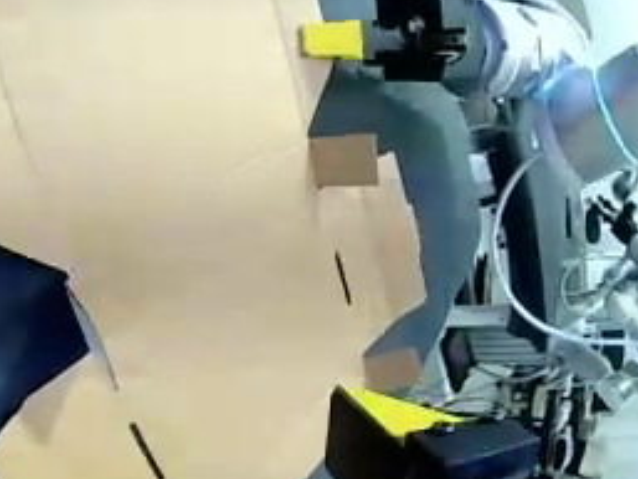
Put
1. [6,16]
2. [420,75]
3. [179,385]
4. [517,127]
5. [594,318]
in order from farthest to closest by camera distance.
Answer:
[594,318] → [517,127] → [420,75] → [179,385] → [6,16]

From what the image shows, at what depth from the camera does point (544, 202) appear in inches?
59.36

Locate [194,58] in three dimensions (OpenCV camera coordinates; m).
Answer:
(-0.065, -0.100, 0.271)

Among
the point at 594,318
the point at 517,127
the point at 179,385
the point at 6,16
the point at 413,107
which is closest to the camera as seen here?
the point at 6,16

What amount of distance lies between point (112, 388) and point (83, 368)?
2.1 cm

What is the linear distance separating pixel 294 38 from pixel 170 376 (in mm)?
226

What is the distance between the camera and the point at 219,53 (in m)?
0.284

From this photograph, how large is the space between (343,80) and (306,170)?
0.138m

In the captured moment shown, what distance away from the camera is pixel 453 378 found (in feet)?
6.523

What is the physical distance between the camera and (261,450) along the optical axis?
1.067 feet

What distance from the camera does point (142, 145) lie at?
24.8cm

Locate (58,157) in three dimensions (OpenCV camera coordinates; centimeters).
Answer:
(-11.5, -3.7, 21.0)

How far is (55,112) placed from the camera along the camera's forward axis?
0.682ft

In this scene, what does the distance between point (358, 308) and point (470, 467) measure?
1.144 feet

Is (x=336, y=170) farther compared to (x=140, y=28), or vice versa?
(x=336, y=170)

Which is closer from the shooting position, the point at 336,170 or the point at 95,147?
the point at 95,147

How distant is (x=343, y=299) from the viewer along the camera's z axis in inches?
15.98

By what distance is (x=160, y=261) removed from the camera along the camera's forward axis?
260 millimetres

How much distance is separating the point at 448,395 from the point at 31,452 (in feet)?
6.464

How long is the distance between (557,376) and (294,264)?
1.956 m

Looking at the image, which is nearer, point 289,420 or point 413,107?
point 289,420

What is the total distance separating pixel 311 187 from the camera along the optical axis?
367 mm

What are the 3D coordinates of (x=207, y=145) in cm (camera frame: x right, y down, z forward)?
(-6.1, -5.3, 28.3)
